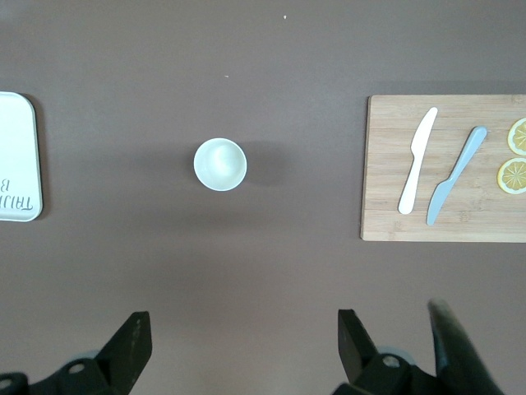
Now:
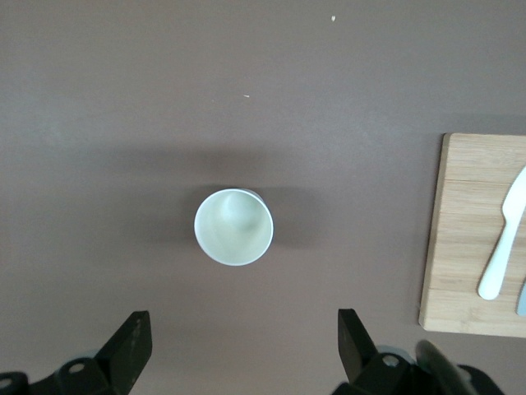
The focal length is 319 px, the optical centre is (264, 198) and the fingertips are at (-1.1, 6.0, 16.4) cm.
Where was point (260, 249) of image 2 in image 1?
[237, 179]
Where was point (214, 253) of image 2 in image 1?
[207, 182]
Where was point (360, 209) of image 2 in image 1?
[312, 154]
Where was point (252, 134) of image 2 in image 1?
[232, 104]
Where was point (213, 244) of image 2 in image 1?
[206, 177]
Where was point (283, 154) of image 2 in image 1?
[255, 117]
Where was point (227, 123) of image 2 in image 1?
[213, 96]
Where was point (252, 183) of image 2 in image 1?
[234, 139]
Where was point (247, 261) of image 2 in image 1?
[229, 186]
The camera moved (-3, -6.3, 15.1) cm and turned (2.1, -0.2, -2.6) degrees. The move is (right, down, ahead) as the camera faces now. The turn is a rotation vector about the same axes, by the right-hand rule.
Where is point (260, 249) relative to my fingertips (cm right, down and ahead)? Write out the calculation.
Same point in image 1: (237, 179)
Lens distortion: small
Without the rotation = (237, 179) rotated by (-2.1, 0.2, 2.6) degrees = (239, 190)
Parallax in y = 190 − 249 = -59 px
Pixels from centre = 190 − 198 = -8 px
Depth = (focal length × move down − pixels from centre × move ahead) ÷ parallax = (319 × (-6.3) − (-8) × 15.1) ÷ (-59) = (-2009.7 − (-120.8)) ÷ (-59) = -1888.9 ÷ (-59) = 32.0 cm
Right of the camera = (x − centre x) × depth ÷ focal length = (260 − 264) × 32.0 ÷ 319 = -0.4 cm
Down from the camera = (y − centre y) × depth ÷ focal length = (249 − 198) × 32.0 ÷ 319 = 5.1 cm
From the fingertips = (right, down, depth) − fingertips = (-0.4, 5.1, 32.0) − (-1.1, 6.0, 16.4) = (0.7, -0.9, 15.6) cm
Would closing now pinch that exact spot? no
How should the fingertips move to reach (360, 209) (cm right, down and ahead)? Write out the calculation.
Same point in image 1: (312, 154)
Lens distortion: small
Without the rotation = (312, 154) rotated by (-2.1, 0.2, 2.6) degrees = (315, 168)
Parallax in x = 315 − 360 = -45 px
Pixels from centre = 315 − 264 = 51 px
Depth = (focal length × move right − pixels from centre × move ahead) ÷ parallax = (319 × (-3) − 51 × 15.1) ÷ (-45) = (-957 − 770.1) ÷ (-45) = -1727.1 ÷ (-45) = 38.4 cm
Right of the camera = (x − centre x) × depth ÷ focal length = (360 − 264) × 38.4 ÷ 319 = 11.6 cm
Down from the camera = (y − centre y) × depth ÷ focal length = (209 − 198) × 38.4 ÷ 319 = 1.3 cm
From the fingertips = (right, down, depth) − fingertips = (11.6, 1.3, 38.4) − (-1.1, 6.0, 16.4) = (12.7, -4.7, 22.0) cm
Would closing now pinch that exact spot? no
